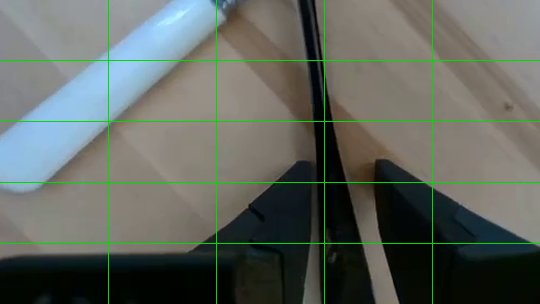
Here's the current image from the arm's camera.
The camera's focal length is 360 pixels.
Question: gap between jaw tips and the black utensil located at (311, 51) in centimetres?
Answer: 4.0

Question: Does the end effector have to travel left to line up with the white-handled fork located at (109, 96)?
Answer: Yes

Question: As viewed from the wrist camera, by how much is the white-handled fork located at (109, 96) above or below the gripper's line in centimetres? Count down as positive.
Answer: -2.6

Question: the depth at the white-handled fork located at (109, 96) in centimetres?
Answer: 9.9

